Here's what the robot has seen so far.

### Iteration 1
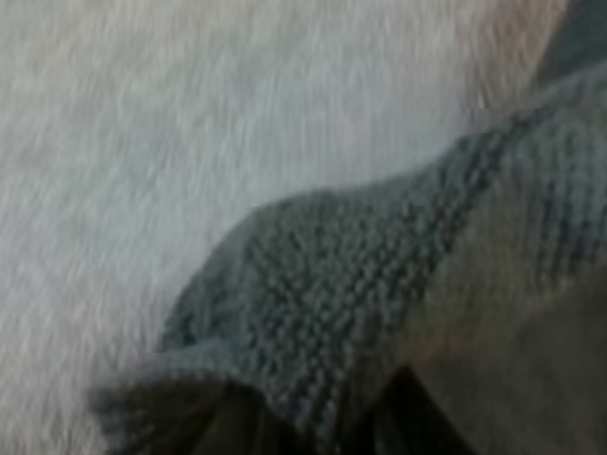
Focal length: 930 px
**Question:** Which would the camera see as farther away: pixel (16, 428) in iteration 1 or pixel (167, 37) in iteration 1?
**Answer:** pixel (167, 37) in iteration 1

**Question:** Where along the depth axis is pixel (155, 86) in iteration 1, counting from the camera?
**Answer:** 32.0 centimetres


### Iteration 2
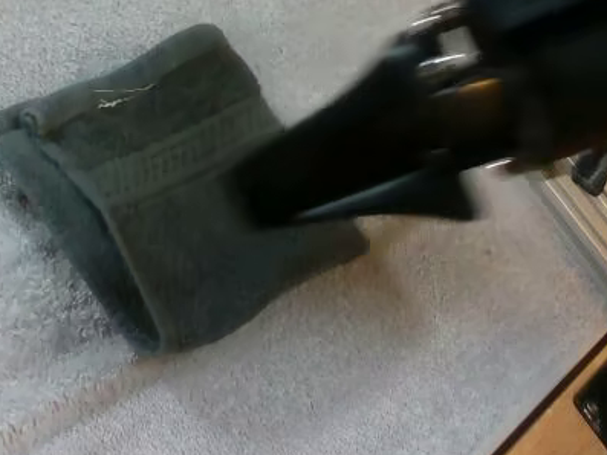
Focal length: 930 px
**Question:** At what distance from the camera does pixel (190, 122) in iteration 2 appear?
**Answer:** 43.6 centimetres


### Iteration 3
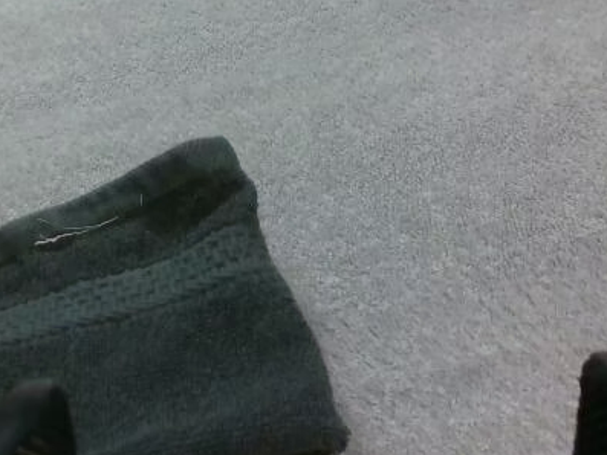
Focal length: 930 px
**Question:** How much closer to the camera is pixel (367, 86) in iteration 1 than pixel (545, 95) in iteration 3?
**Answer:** 9.5 centimetres

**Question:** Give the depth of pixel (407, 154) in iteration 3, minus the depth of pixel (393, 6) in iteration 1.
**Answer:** 6.6 centimetres

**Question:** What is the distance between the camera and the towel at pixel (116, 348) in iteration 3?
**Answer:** 32.8 centimetres

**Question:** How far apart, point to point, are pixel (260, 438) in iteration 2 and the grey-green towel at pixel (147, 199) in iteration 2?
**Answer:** 11.4 centimetres

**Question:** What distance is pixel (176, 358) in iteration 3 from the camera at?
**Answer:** 32.5 centimetres

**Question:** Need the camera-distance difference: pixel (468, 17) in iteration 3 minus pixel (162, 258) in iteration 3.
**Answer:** 9.5 centimetres

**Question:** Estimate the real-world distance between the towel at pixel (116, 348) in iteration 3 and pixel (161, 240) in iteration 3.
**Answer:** 5.0 centimetres

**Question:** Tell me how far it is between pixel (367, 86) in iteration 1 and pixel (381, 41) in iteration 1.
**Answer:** 1.9 centimetres

